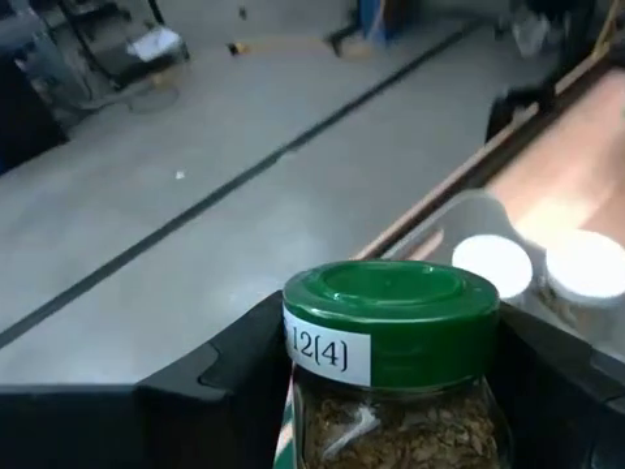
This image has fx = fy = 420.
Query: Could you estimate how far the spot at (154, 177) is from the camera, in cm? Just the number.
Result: 202.9
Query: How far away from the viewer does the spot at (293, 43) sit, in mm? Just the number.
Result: 2836
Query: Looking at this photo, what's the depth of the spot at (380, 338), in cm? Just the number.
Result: 7.3
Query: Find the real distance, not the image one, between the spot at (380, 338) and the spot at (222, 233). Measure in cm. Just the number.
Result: 165.9
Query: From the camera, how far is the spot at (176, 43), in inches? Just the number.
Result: 110.4
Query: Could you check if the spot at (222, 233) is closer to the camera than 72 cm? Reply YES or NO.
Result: NO
